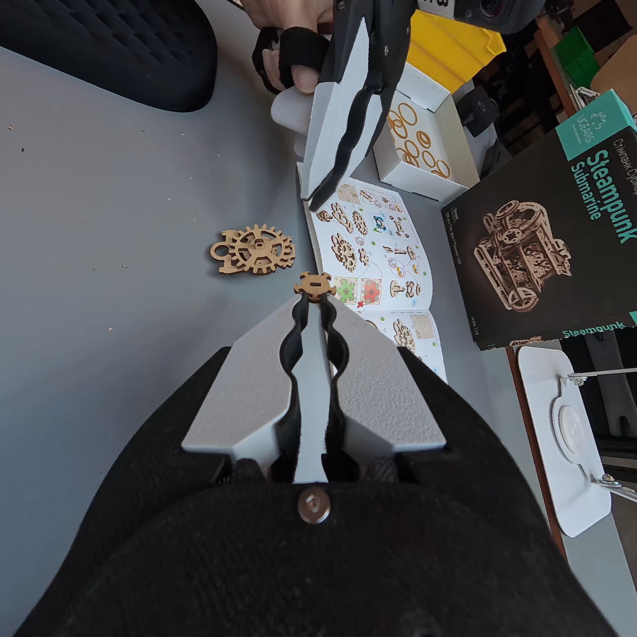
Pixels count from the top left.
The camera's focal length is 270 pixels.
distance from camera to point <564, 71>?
147.1 cm
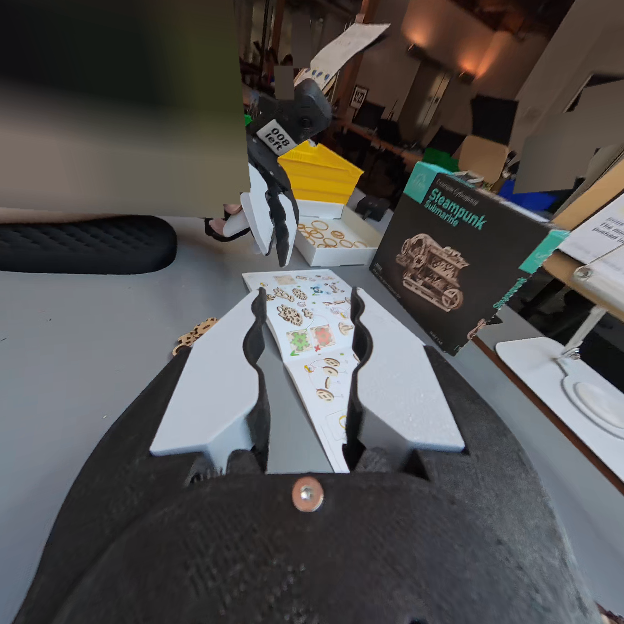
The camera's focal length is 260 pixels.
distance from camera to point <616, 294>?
24.8 cm
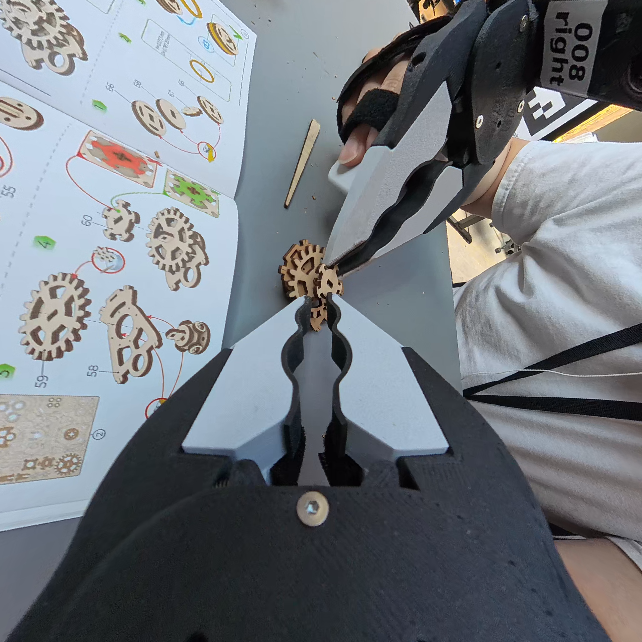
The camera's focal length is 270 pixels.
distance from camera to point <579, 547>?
23.3 cm
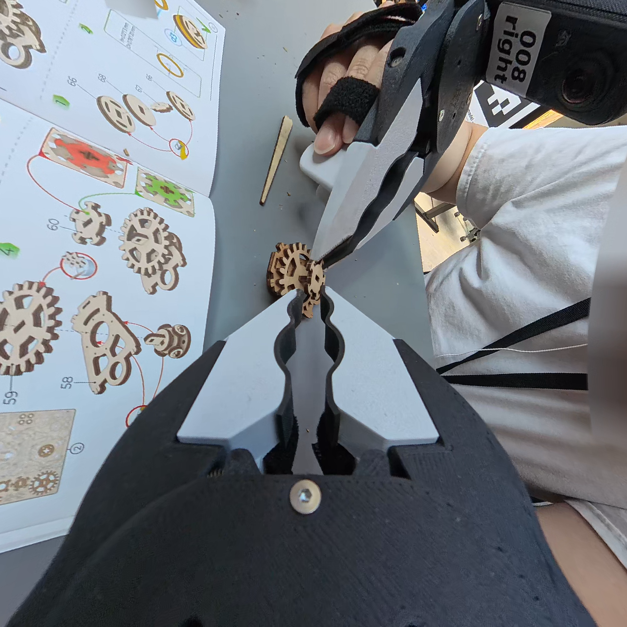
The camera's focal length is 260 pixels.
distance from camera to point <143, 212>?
11.4 cm
